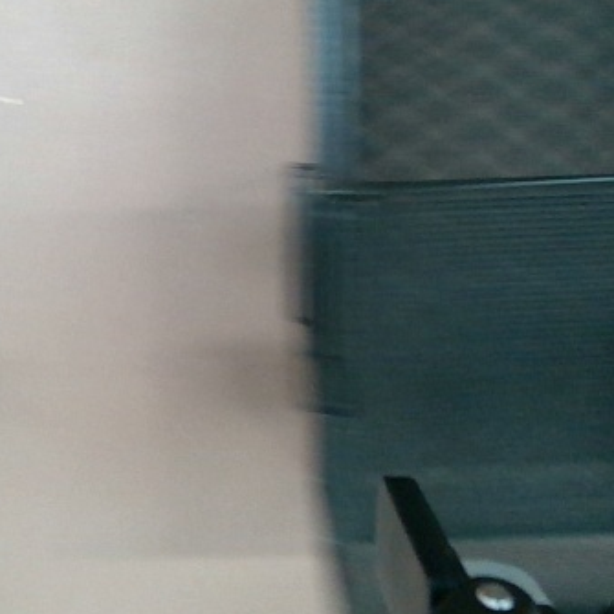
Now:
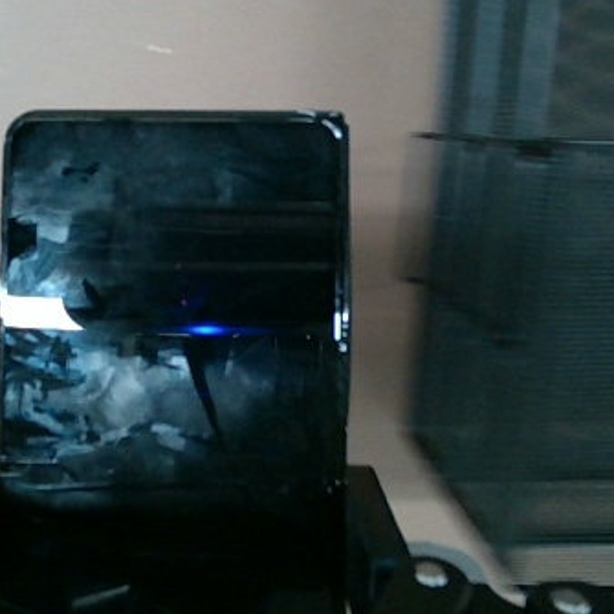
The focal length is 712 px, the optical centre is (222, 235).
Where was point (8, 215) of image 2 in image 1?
moved
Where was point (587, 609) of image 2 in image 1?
on the gripper
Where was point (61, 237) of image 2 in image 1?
moved
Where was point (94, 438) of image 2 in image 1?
out of view
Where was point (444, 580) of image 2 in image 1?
on the gripper
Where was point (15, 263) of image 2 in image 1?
moved
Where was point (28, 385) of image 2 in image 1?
moved
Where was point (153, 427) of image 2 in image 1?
out of view
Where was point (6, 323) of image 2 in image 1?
moved
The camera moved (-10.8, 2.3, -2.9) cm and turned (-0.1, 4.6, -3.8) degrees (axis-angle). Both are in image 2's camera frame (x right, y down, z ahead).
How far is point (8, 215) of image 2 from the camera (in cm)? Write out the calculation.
Match in image 1: it moved, so can't triangulate
Depth: about 14.6 cm
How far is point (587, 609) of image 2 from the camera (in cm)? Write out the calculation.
Match in image 1: it moves with the camera, so can't triangulate
Depth: about 9.9 cm
